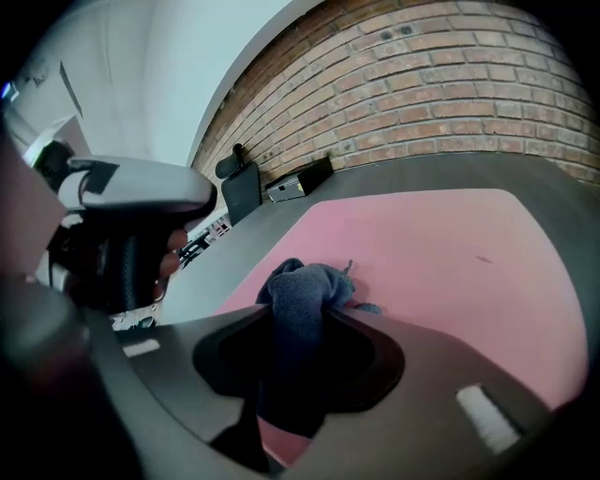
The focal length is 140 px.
**Question:** Say whether the cloth at (x=302, y=290) is located less than 200 millimeters from the camera that shot this.
**Answer:** yes

**Question:** I want to know how far the spot at pixel (x=288, y=202) is from the camera. Reply in plain English.
**Answer:** Seen from the camera, the spot at pixel (x=288, y=202) lies at a depth of 519 millimeters.

**Question:** please estimate depth for the spot at pixel (x=203, y=118)
Reply in plain English.
**Answer:** The spot at pixel (x=203, y=118) has a depth from the camera of 680 millimeters.

**Question:** Which of the spot at pixel (x=270, y=264) and the spot at pixel (x=406, y=229) is at the front, depth-wise? Reply in plain English.
**Answer:** Between the spot at pixel (x=270, y=264) and the spot at pixel (x=406, y=229), the one closer to the camera is the spot at pixel (x=406, y=229).

**Question:** How far does the camera sit from the spot at pixel (x=172, y=210)? Reply in plain English.
**Answer:** The distance from the camera to the spot at pixel (x=172, y=210) comes out to 65 millimeters.

